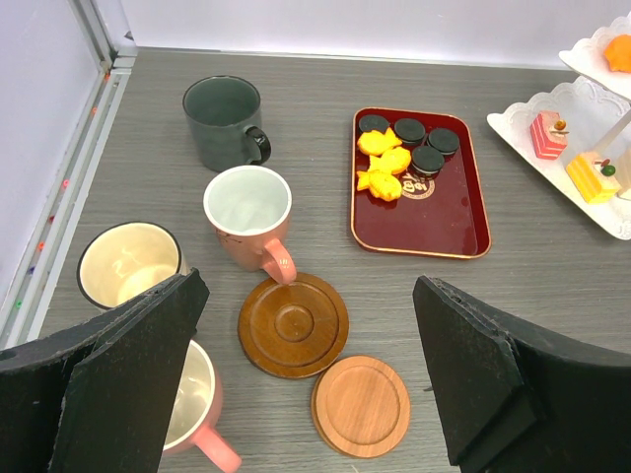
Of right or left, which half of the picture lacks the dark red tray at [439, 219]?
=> Left
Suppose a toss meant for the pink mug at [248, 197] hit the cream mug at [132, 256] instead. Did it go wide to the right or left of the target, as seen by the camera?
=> Left
